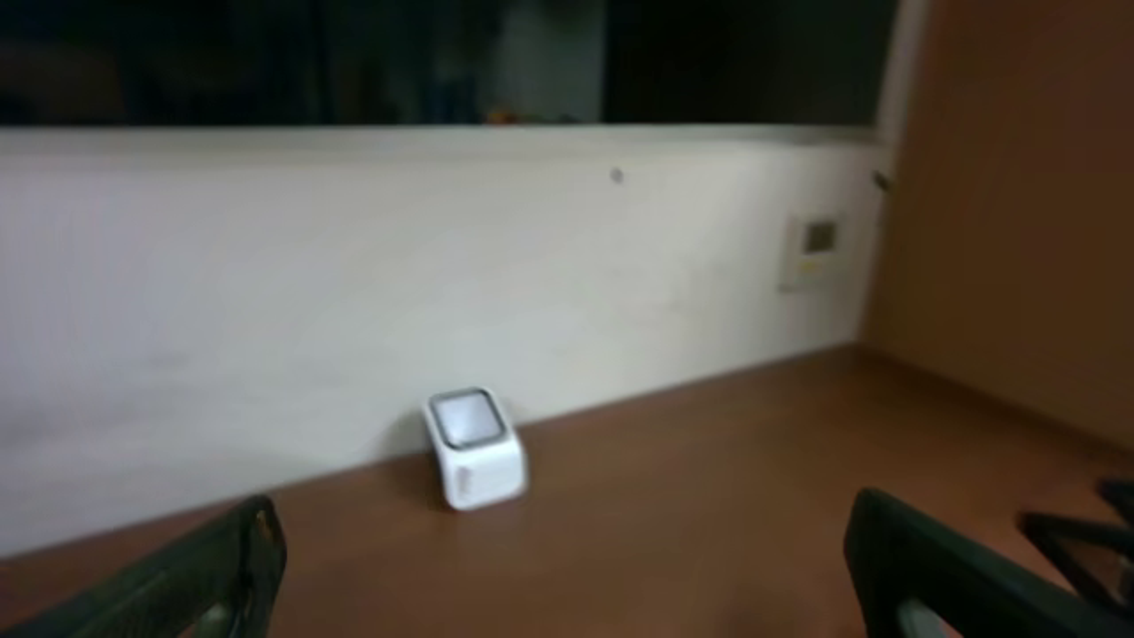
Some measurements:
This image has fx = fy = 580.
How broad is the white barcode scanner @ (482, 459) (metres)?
about 0.087 metres
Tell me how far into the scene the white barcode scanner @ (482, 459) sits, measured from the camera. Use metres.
about 0.619 metres
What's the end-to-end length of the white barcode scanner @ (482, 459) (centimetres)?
about 13.5 centimetres
